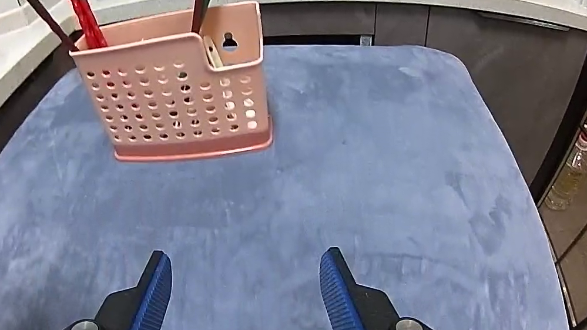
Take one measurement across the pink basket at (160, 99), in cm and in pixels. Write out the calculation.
Physical size ≈ 15.7 cm
Edges: (162, 14), (182, 159)
Size in the image = sqrt((182 - 162)^2 + (159 - 14)^2) = 146 px
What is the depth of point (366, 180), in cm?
34.5
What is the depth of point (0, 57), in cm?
61.7
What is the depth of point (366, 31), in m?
0.70
